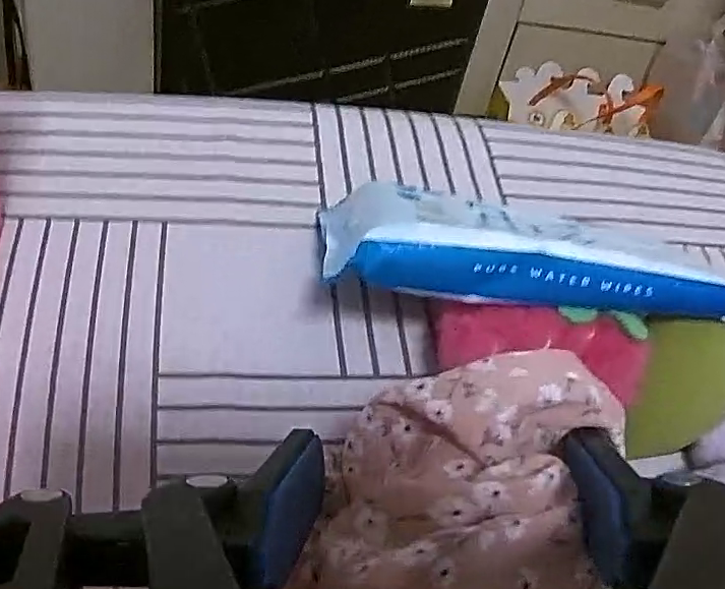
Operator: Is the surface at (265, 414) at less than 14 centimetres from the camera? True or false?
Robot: false
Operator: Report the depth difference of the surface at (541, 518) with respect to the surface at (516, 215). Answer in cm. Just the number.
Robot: -12.4
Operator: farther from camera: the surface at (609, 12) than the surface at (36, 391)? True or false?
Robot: true
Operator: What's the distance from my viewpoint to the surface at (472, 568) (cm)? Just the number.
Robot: 11.6
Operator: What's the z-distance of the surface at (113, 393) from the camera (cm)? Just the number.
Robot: 20.9
